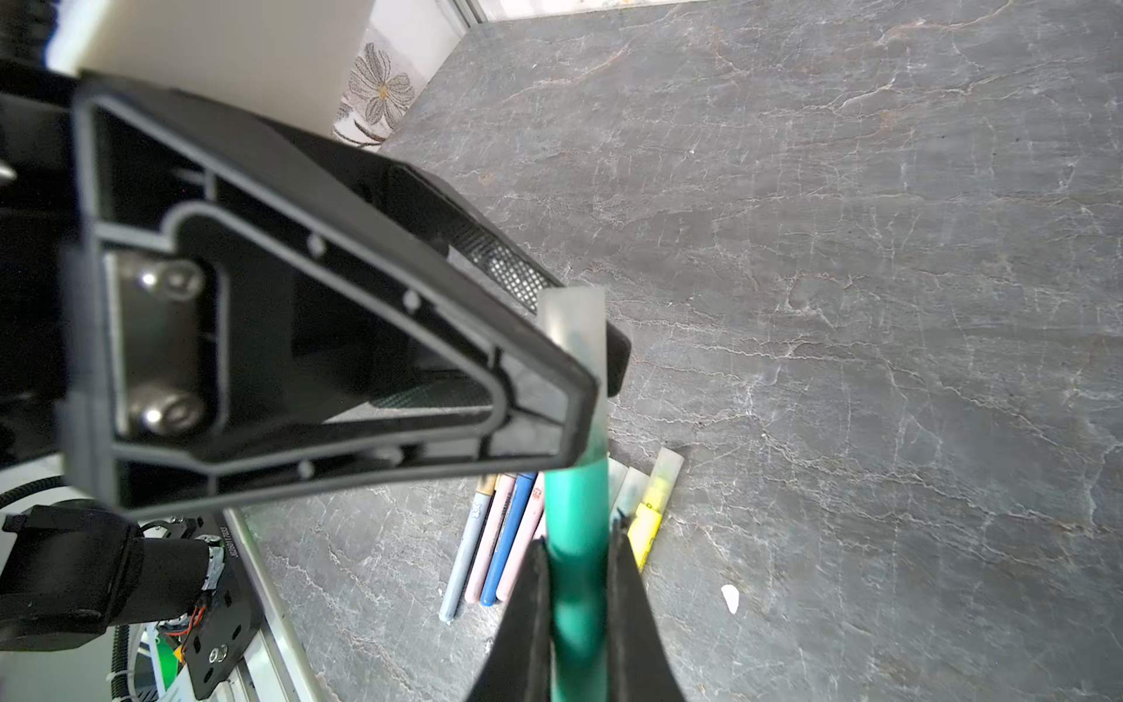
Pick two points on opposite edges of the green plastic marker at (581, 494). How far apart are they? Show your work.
Actual size ≈ 1.4 cm
Edges: (545, 496), (607, 493)
Apparent size = √((607 - 545)² + (496 - 493)²) = 62 px
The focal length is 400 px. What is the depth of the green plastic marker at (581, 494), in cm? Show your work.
Distance from the camera = focal length · actual size / apparent size = 400 · 1.4 / 62 = 9.0 cm
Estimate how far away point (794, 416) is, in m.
0.24
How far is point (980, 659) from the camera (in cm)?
17.3
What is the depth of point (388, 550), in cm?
32.1
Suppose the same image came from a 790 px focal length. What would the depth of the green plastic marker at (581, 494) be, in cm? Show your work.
Distance from the camera = focal length · actual size / apparent size = 790 · 1.4 / 62 = 17.8 cm
